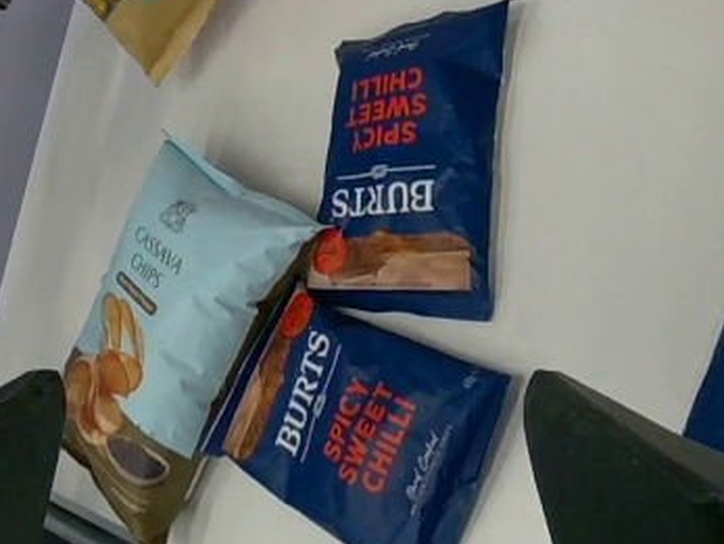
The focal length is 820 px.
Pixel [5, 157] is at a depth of 88 cm.
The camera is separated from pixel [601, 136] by 45 cm.
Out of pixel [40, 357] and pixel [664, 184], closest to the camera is pixel [664, 184].
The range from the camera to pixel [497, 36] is 49 cm.
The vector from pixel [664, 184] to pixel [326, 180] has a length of 21 cm.
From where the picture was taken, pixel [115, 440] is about 54 cm away.
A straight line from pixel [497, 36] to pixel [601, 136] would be 9 cm long.
